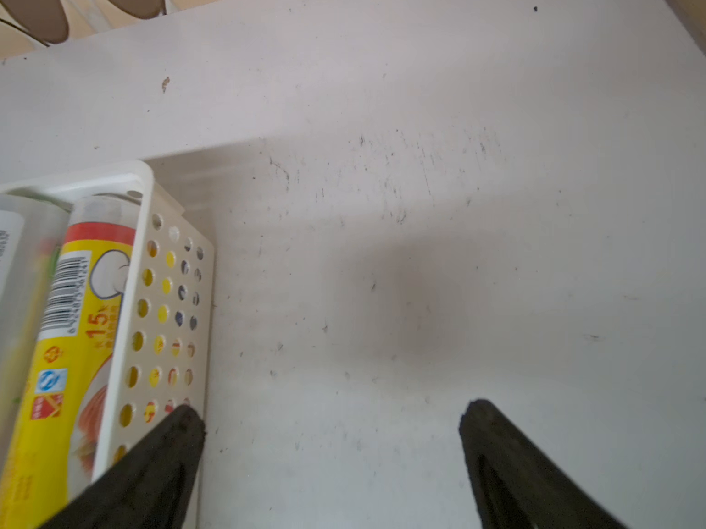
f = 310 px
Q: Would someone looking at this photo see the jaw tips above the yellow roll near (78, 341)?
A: no
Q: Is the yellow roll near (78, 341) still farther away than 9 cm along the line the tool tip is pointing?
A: no
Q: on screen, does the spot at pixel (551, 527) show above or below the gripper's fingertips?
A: below
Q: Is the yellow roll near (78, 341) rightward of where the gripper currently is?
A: no
